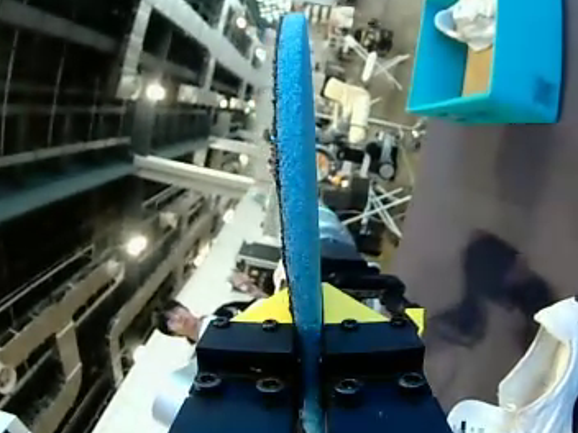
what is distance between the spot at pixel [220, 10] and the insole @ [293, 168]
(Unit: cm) 789.3 cm
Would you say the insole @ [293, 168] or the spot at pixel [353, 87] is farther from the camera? the spot at pixel [353, 87]
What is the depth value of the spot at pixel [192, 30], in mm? 6189 mm
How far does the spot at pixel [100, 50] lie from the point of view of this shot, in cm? 448.2 cm
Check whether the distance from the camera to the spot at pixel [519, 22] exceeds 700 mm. no
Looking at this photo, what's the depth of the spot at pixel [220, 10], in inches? 253.9 in
